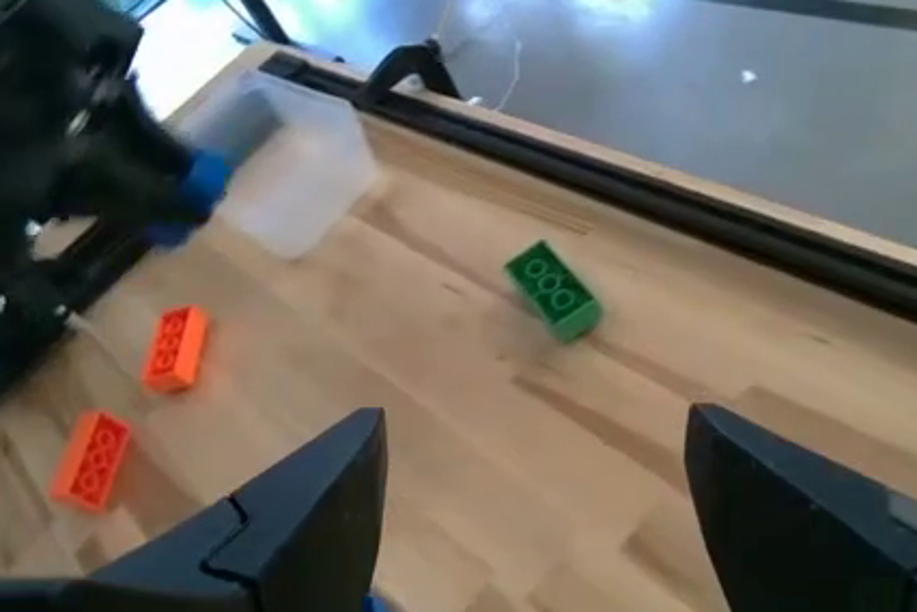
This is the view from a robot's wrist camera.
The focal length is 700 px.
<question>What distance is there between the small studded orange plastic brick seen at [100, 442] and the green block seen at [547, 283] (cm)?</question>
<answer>Just about 34 cm.</answer>
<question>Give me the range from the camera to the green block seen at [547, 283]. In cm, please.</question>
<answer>Depth: 44 cm.</answer>
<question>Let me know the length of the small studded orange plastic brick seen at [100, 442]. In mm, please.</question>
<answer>Looks like 66 mm.</answer>
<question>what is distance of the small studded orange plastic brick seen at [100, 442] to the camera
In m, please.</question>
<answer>It's about 0.50 m away.</answer>
